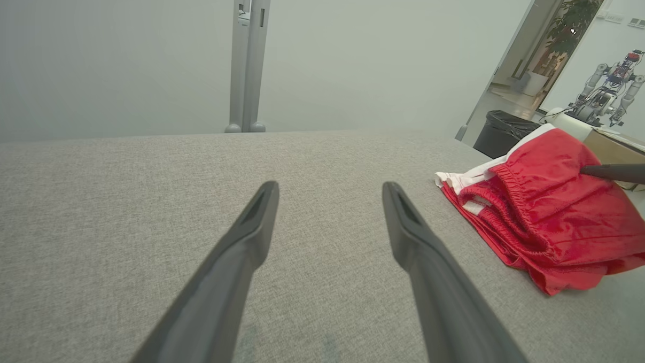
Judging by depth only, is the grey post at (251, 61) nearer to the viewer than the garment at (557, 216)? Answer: nope
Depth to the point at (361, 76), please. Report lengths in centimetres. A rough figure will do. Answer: That's 76 centimetres.
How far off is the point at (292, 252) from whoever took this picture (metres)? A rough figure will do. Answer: 0.20 metres from the camera.
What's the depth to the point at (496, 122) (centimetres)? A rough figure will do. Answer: Roughly 111 centimetres.
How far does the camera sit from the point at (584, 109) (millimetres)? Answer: The point at (584, 109) sits about 2050 millimetres away.
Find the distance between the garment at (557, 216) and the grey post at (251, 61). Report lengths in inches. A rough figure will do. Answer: About 24 inches, straight-line.
